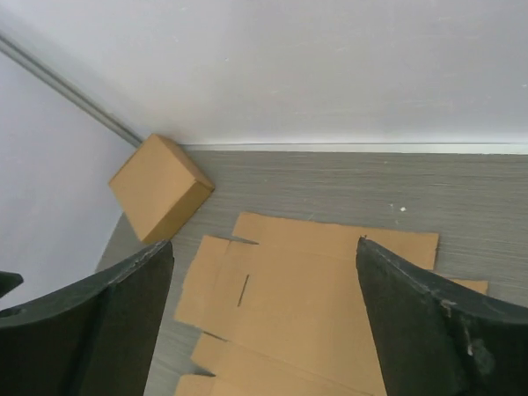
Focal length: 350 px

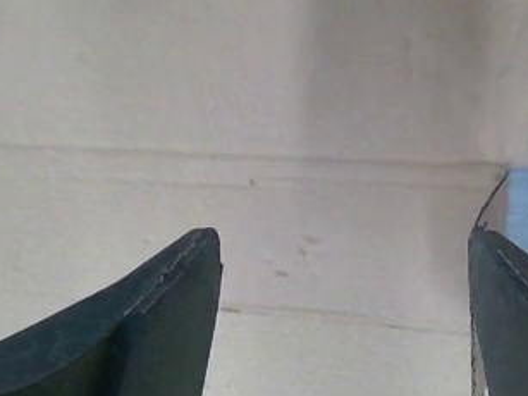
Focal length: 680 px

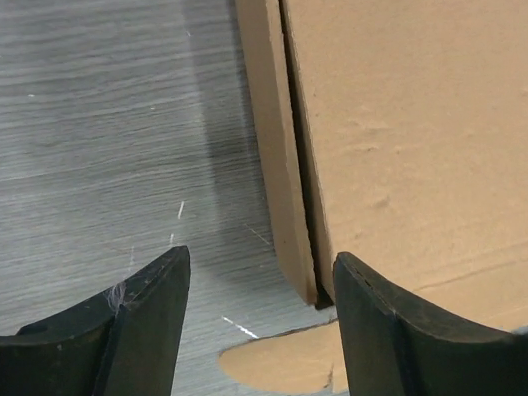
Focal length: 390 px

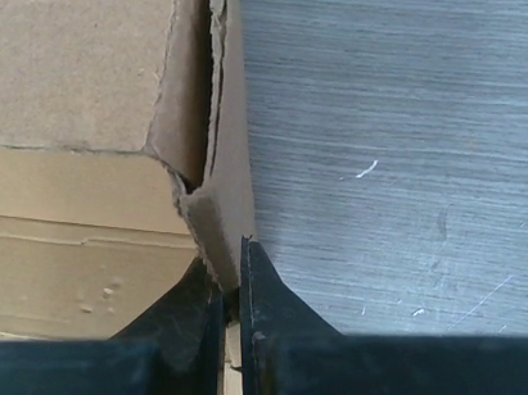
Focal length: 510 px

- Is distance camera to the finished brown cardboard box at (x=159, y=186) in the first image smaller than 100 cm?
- yes
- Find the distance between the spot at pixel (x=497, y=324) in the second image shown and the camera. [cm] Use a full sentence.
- The distance from the camera to the spot at pixel (x=497, y=324) in the second image shown comes out to 12.0 cm.
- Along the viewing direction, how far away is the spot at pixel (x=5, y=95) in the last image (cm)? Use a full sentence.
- The image puts the spot at pixel (x=5, y=95) in the last image at a depth of 6.4 cm.
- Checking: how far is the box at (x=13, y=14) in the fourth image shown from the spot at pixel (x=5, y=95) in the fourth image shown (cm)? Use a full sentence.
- distance from the box at (x=13, y=14) in the fourth image shown to the spot at pixel (x=5, y=95) in the fourth image shown is roughly 1.5 cm
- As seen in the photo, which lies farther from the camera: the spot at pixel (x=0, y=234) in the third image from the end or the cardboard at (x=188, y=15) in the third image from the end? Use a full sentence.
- Measured from the camera, the farther of the spot at pixel (x=0, y=234) in the third image from the end and the cardboard at (x=188, y=15) in the third image from the end is the spot at pixel (x=0, y=234) in the third image from the end.
